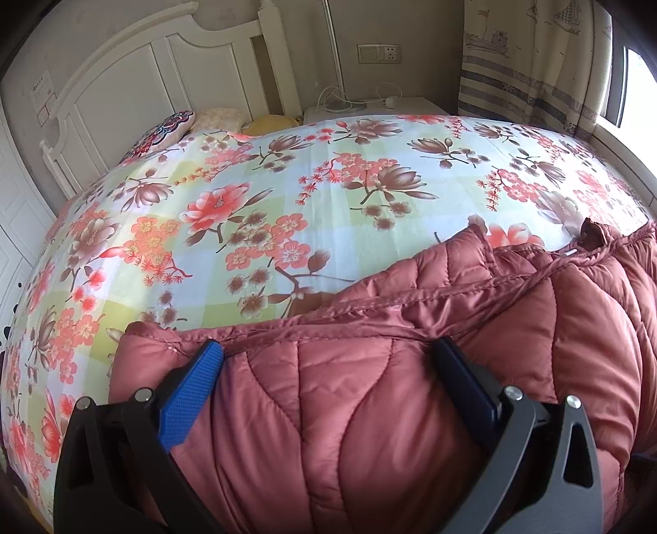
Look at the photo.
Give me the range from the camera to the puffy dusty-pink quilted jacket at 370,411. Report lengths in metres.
0.087
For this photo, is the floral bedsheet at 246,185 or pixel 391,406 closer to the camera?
pixel 391,406
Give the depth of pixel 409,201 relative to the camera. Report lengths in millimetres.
212
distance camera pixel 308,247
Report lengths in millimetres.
196
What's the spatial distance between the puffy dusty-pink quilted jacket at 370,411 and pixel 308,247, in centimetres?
13.5
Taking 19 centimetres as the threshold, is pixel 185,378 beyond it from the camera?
Nope
